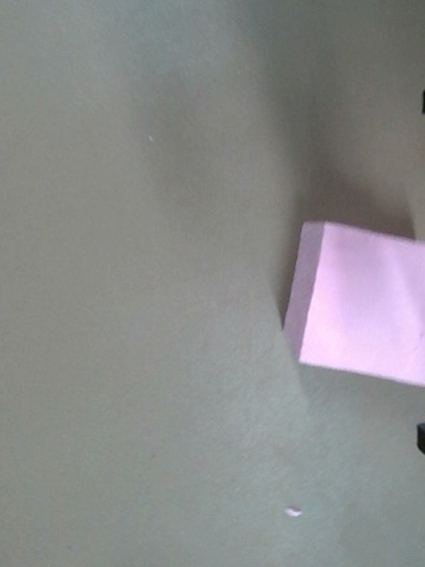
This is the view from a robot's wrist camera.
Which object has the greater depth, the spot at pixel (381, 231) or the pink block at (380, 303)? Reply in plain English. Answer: The spot at pixel (381, 231), by depth.
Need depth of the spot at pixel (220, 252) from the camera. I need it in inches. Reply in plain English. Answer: It's about 10.8 inches away.
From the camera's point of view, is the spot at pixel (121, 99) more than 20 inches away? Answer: no
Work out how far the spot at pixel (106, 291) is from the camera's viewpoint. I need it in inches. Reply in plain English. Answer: 11.0 inches or so.
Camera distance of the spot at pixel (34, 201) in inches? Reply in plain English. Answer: That's 10.8 inches.
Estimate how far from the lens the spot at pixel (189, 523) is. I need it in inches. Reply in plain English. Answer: It's roughly 11.4 inches from the lens.
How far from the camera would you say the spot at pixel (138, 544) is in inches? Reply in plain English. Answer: Estimated at 11.5 inches.
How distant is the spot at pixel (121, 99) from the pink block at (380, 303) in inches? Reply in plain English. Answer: It comes to 6.6 inches.
